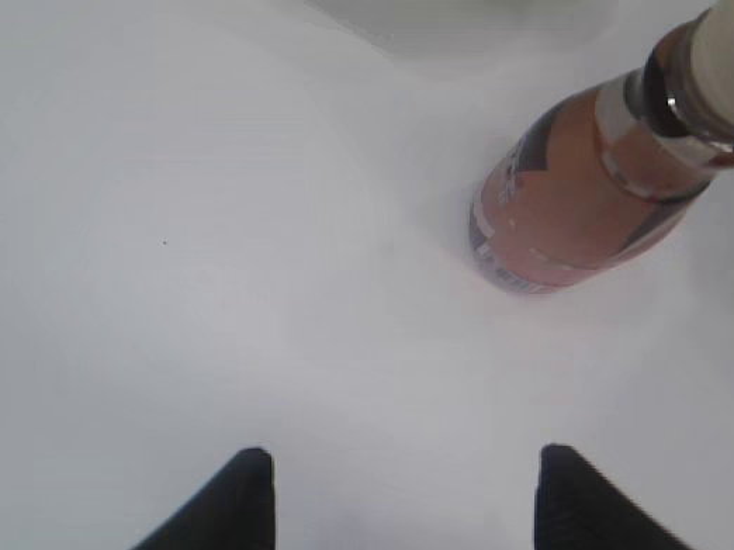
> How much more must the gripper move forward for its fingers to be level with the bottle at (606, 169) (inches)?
About 3.5 in along the axis.
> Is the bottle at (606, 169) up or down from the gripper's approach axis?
It's up in the gripper's frame.
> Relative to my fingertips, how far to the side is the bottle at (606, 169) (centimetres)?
It comes to 5.5 cm to the right.
